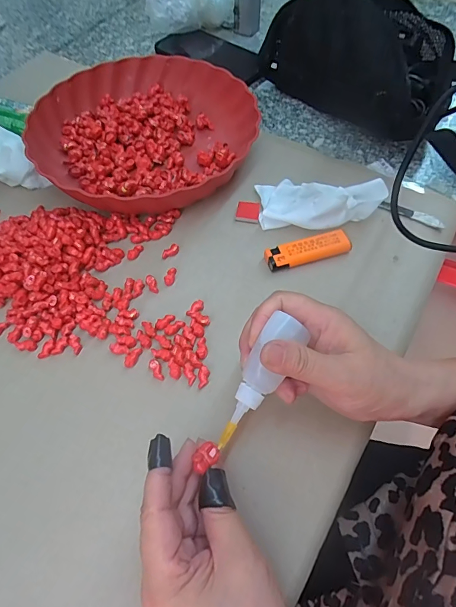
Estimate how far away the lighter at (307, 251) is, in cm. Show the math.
Opposite edges: (266, 262), (349, 239)
Actual size ~ 8.2 cm
Size in the image = sqrt((349 - 266)**2 + (262 - 239)**2) = 86 px
Focal length ~ 400 px
Depth = focal length * actual size / size in the image = 400 * 8.2 / 86 = 38.1 cm
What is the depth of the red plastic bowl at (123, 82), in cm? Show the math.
Opposite edges: (25, 148), (261, 122)
Actual size ~ 27.3 cm
Size in the image = sqrt((261 - 25)**2 + (148 - 122)**2) = 237 px
Depth = focal length * actual size / size in the image = 400 * 27.3 / 237 = 46.1 cm
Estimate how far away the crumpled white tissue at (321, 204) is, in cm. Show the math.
Opposite edges: (256, 193), (388, 192)
Actual size ~ 13.2 cm
Size in the image = sqrt((388 - 256)**2 + (193 - 192)**2) = 132 px
Depth = focal length * actual size / size in the image = 400 * 13.2 / 132 = 40.0 cm
